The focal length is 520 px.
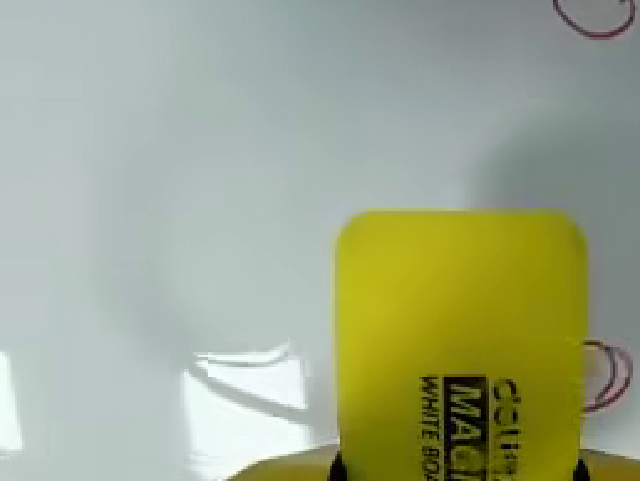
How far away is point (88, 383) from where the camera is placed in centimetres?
22.7

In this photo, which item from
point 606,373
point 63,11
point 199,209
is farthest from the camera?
point 63,11

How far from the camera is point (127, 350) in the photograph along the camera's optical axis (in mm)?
222

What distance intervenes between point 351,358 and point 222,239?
0.130 meters

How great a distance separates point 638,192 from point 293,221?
0.134 meters

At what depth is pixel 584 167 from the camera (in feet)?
0.579

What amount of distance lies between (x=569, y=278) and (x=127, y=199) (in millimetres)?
194

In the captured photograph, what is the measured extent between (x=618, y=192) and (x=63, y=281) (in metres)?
0.248

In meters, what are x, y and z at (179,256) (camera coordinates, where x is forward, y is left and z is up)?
(0.216, 0.060, -0.007)

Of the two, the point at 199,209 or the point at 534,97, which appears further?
the point at 199,209

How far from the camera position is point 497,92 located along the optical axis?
0.612 ft

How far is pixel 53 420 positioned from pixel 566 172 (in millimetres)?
266

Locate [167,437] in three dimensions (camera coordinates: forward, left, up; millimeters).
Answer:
(215, 72, -85)

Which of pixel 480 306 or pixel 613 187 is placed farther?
pixel 613 187

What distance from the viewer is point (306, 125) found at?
0.205m

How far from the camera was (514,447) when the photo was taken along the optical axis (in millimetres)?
82

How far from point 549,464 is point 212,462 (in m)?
0.166

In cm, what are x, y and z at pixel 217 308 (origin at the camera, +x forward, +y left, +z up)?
(21.1, 4.3, -2.7)

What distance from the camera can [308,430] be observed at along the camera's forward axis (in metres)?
0.199

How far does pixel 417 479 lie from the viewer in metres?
0.086

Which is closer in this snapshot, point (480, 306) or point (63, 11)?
point (480, 306)

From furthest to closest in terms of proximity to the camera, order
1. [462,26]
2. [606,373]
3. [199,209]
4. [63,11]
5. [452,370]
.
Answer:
[63,11] → [199,209] → [462,26] → [606,373] → [452,370]

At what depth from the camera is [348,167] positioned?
0.655 feet
